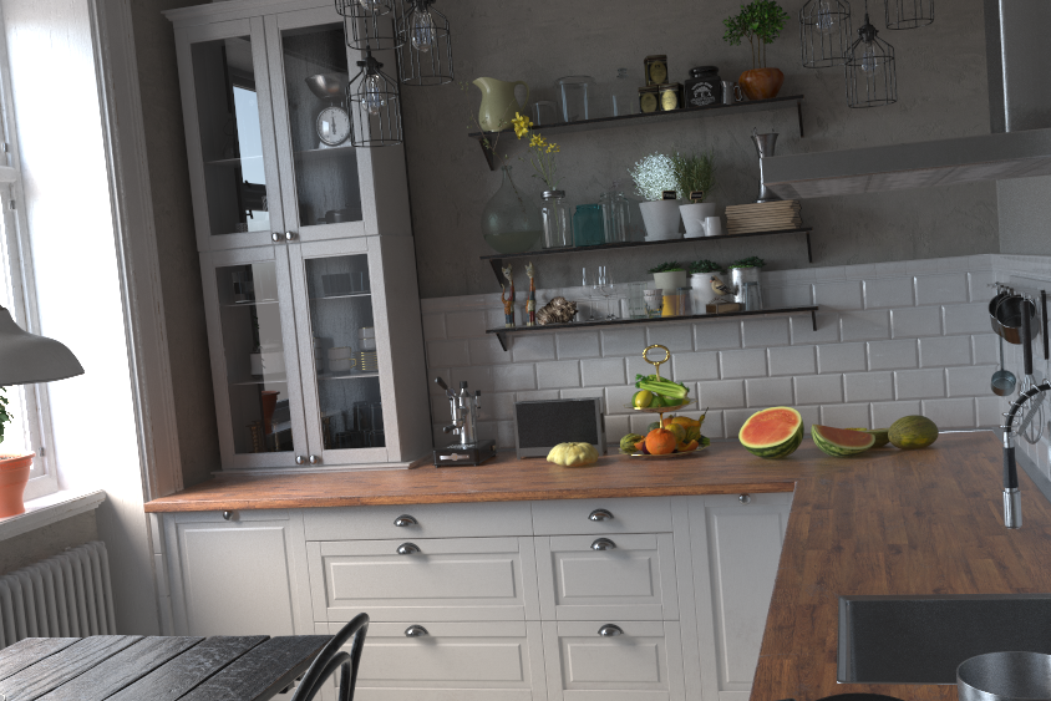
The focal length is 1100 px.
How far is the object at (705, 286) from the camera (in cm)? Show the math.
Endpoints: (703, 259), (703, 314)
Actual size ~ 21.8 cm
Size in the image = 314 - 259 = 55 px
Depth = focal length * actual size / size in the image = 1100 * 21.8 / 55 = 436.0 cm
